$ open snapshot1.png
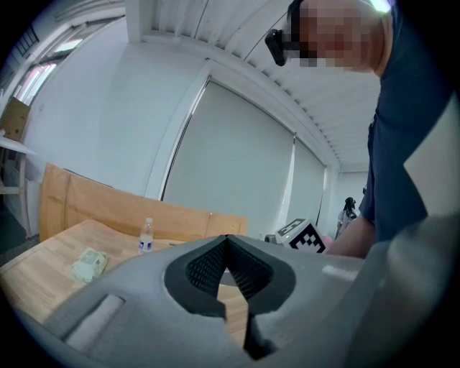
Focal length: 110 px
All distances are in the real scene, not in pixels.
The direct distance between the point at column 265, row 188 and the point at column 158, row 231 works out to 132.2 cm.
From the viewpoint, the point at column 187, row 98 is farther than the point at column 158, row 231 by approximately 16.2 cm.
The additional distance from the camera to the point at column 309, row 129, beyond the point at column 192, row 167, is 68.6 cm.
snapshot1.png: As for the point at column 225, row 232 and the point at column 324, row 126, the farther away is the point at column 324, row 126.
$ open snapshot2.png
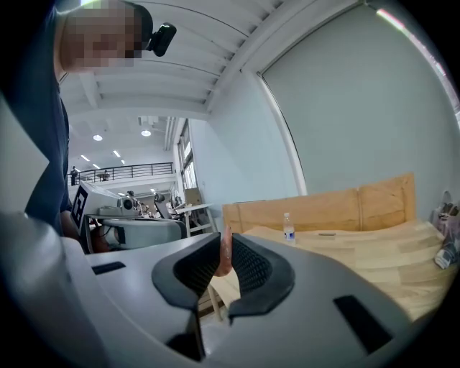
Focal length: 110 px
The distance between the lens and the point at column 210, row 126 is 206.2 cm.
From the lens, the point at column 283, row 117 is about 99.7 cm away.
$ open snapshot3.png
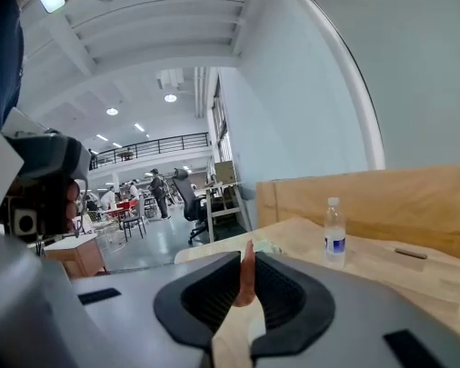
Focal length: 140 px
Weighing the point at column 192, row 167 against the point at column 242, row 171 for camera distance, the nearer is the point at column 242, row 171.
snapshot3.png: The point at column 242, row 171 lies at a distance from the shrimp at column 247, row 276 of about 232.3 cm.
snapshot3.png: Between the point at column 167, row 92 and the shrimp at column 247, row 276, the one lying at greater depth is the point at column 167, row 92.
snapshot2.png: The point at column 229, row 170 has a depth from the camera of 163.4 cm.
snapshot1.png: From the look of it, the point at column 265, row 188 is 146.4 cm from the camera.
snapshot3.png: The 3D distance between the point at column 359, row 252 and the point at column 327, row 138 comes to 57.0 cm.
